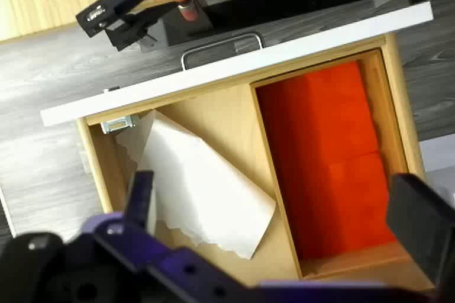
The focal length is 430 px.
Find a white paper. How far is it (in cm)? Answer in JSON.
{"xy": [201, 192], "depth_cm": 60.3}
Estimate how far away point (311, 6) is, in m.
1.140
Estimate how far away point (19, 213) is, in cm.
148.3
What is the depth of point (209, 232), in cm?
61.7
